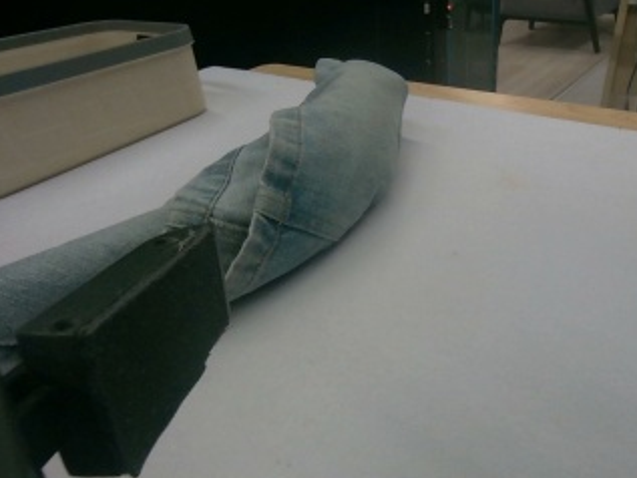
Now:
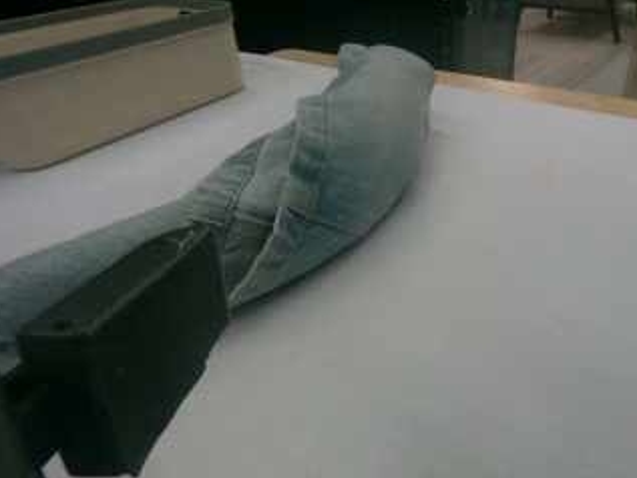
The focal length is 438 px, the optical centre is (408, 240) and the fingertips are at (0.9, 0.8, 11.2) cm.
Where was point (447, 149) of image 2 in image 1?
[419, 157]
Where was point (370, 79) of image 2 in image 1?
[343, 92]
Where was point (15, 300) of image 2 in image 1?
[0, 305]
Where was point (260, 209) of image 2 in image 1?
[235, 216]
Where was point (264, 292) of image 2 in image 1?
[241, 294]
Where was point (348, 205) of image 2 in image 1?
[321, 211]
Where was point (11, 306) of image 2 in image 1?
out of view
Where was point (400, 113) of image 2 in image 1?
[372, 124]
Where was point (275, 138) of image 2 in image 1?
[250, 149]
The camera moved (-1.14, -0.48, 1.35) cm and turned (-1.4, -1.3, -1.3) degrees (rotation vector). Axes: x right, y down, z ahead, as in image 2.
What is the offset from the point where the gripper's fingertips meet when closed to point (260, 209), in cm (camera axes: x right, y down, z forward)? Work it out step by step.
Same point in image 1: (235, 216)
Lens distortion: small
With the camera's turn undone = (235, 216) rotated by (1.4, 1.3, 1.3) degrees = (247, 202)
Parallax in x = 247 − 260 = -13 px
Pixels from centre = 247 − 408 = -161 px
Depth = (focal length × move right − pixels from centre × move ahead) ÷ parallax = (438 × (-1.14) − (-161) × 1.35) ÷ (-13) = (-499.32 − (-217.35)) ÷ (-13) = -281.97 ÷ (-13) = 21.7 cm
Right of the camera = (x − centre x) × depth ÷ focal length = (260 − 408) × 21.7 ÷ 438 = -7.3 cm
Down from the camera = (y − centre y) × depth ÷ focal length = (209 − 240) × 21.7 ÷ 438 = -1.5 cm
Offset = (right, down, depth) − fingertips = (-7.3, -1.5, 21.7) − (0.9, 0.8, 11.2) = (-8.2, -2.3, 10.5) cm
Between the fingers? no
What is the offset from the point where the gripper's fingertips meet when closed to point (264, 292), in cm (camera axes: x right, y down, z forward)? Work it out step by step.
Same point in image 1: (241, 294)
Lens distortion: small, but there's too little parallax to triangulate reliably
Depth by eye ≈ 22.0 cm
Right of the camera = (x − centre x) × depth ÷ focal length = (264 − 408) × 22.0 ÷ 438 = -7.2 cm
Down from the camera = (y − centre y) × depth ÷ focal length = (292 − 240) × 22.0 ÷ 438 = 2.6 cm
Offset = (right, down, depth) − fingertips = (-7.2, 2.6, 22.0) − (0.9, 0.8, 11.2) = (-8.1, 1.8, 10.8) cm
Between the fingers? no
